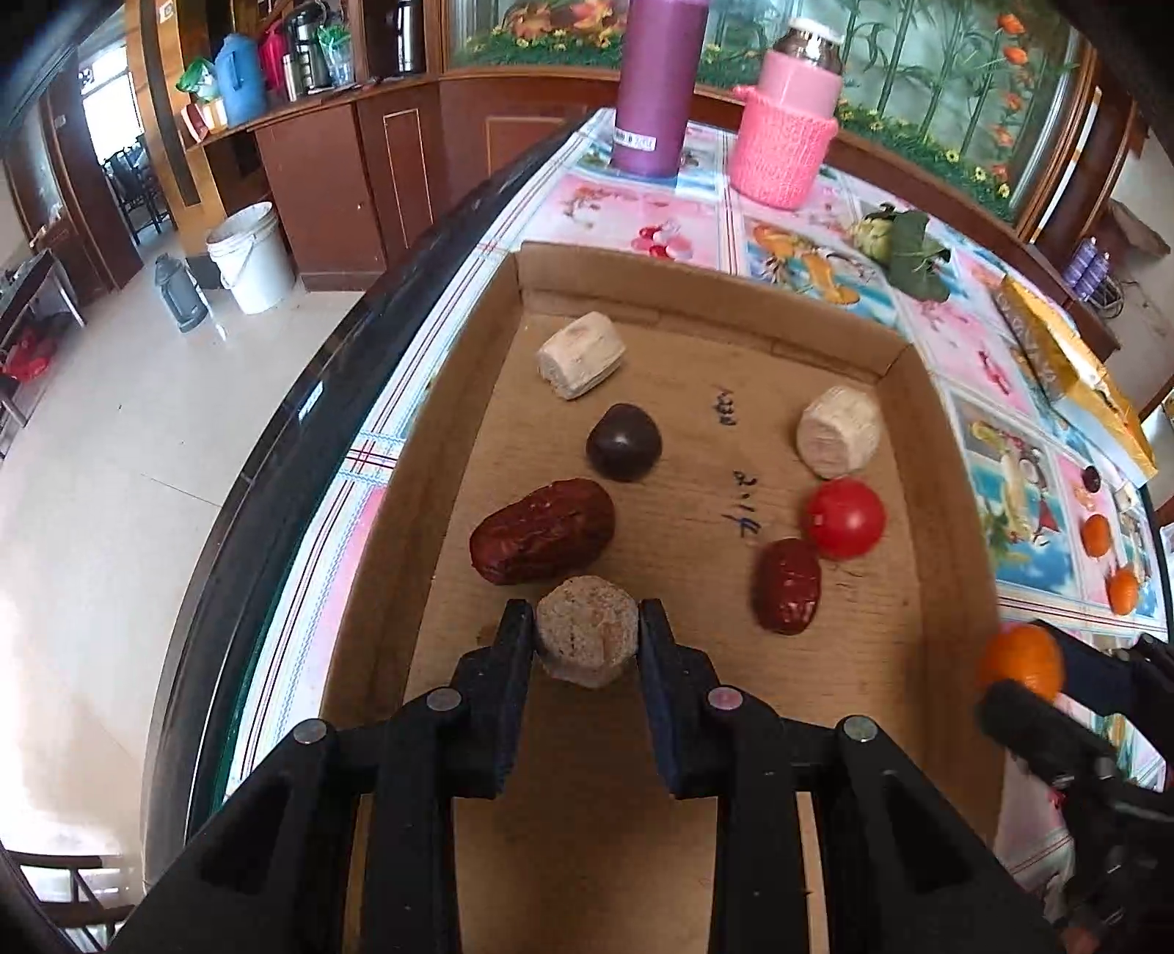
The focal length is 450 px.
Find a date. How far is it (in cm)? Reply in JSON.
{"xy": [552, 531], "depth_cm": 12.8}
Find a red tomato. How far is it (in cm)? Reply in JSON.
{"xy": [845, 514], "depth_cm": 13.6}
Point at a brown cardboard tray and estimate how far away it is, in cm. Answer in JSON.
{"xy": [585, 859], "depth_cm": 10.1}
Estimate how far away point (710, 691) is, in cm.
7.9
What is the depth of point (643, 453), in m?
0.154
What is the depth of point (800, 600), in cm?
12.7
